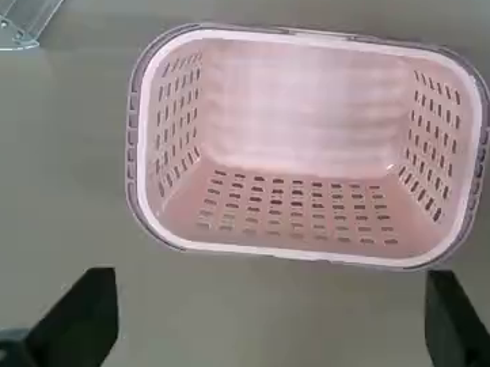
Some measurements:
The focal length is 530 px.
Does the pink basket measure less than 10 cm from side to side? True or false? false
